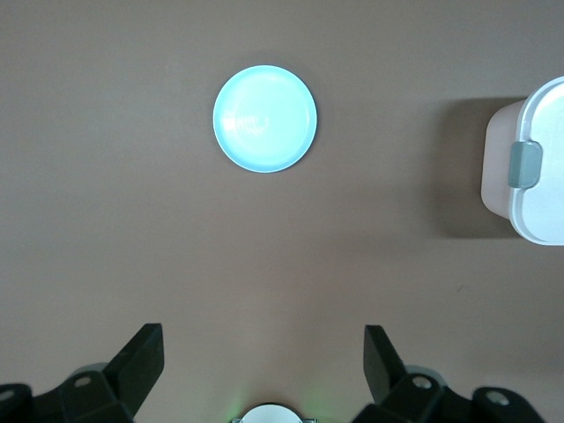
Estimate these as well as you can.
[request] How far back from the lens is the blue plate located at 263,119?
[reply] Depth: 616 millimeters.
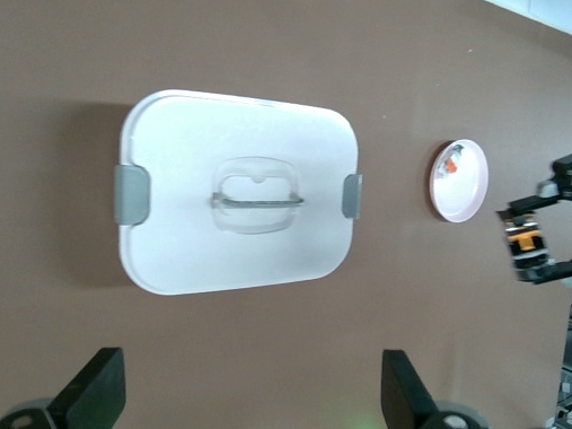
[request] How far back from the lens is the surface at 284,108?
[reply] Depth: 558 millimeters.
